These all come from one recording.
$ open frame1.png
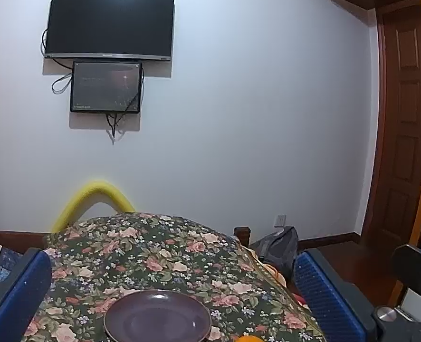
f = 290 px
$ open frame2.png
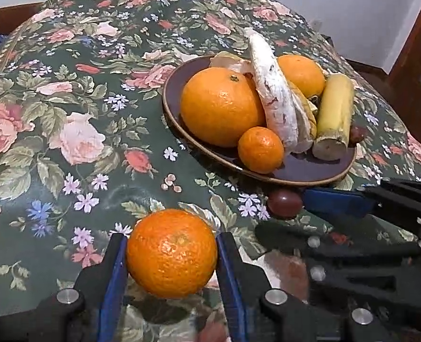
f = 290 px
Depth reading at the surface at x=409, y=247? 0.12 m
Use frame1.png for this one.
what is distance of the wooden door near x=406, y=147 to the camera 1.86 m
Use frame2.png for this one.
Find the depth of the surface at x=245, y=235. 0.19 m
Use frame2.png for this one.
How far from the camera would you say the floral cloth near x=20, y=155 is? 0.16 m
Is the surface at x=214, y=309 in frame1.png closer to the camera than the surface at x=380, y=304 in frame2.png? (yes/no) no
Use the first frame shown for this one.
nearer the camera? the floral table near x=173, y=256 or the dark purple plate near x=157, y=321 the dark purple plate
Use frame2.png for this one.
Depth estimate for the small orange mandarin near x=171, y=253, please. 0.10 m
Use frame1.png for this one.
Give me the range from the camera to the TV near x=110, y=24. 1.42 m
